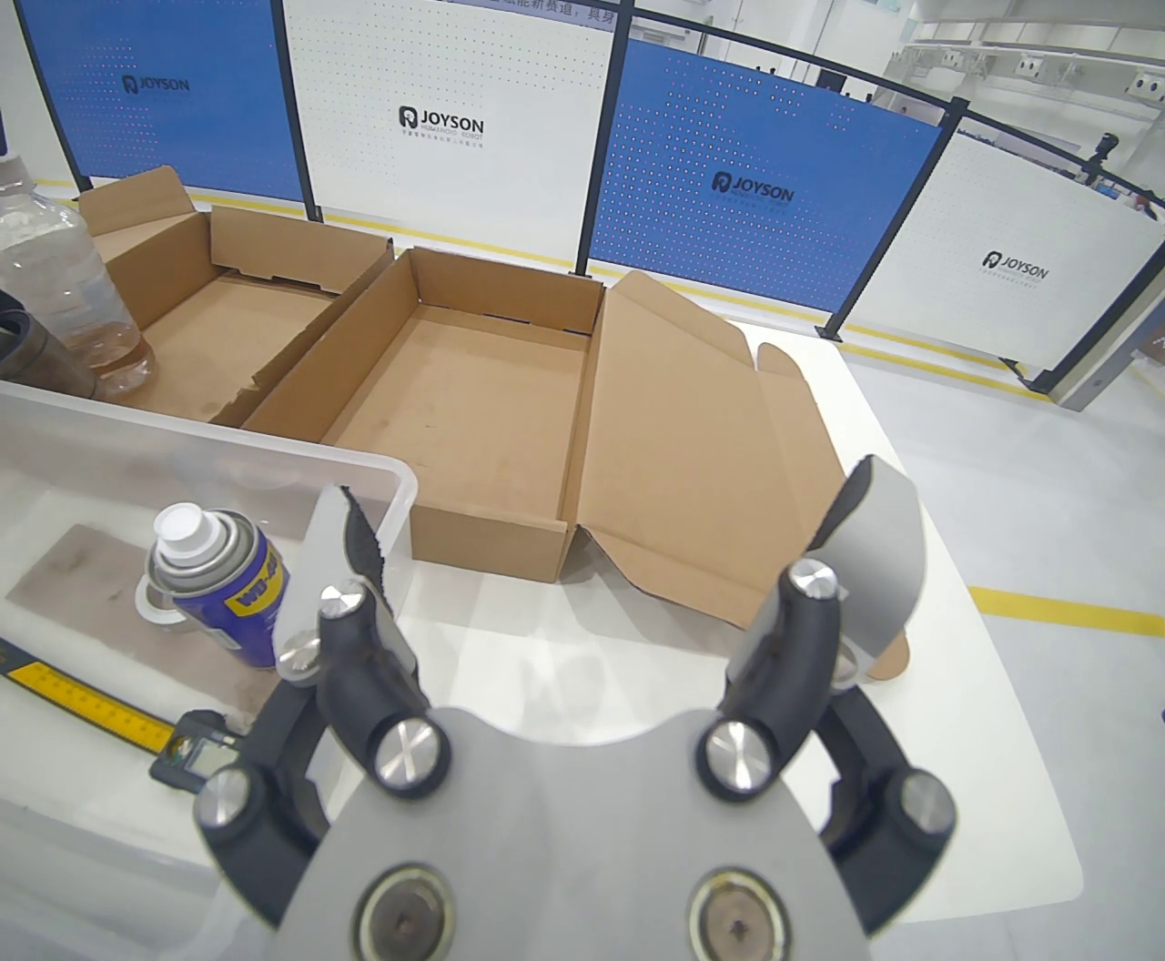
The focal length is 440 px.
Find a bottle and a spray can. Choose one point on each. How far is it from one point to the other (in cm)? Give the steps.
Bottle: at (115, 345), depth ≈ 31.8 cm
Spray can: at (212, 561), depth ≈ 16.9 cm
Difference in the image plane ≈ 25.8 cm
Depth difference = 31.8 - 16.9 = 14.9 cm
Straight-line distance = √(difference in the image plane² + depth difference²) = √(25.8² + 14.9²) = 29.8 cm
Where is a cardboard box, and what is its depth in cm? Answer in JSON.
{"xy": [540, 405], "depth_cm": 41.4}
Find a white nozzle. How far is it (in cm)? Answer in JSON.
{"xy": [187, 531], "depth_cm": 16.1}
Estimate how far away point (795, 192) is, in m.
2.001
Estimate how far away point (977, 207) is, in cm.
190.6
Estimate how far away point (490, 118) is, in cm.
193.1
